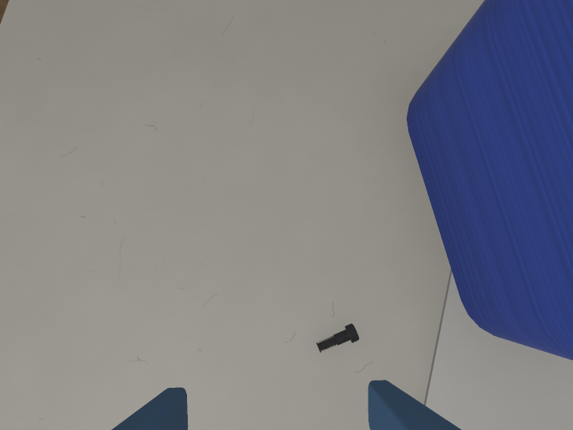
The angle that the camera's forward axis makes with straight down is 8°.
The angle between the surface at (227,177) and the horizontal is 0°.
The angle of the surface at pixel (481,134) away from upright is 0°.
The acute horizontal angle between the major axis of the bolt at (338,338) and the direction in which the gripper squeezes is 21°.
